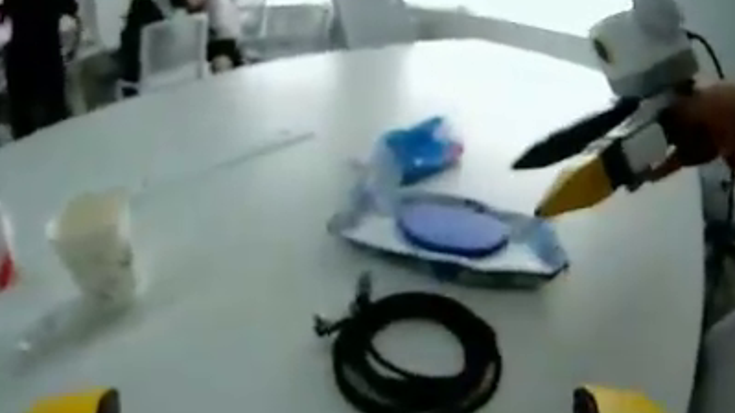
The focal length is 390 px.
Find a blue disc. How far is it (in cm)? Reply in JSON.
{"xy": [435, 227], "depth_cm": 35.1}
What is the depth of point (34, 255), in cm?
33.5
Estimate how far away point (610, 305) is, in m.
0.277
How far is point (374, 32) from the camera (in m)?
1.456
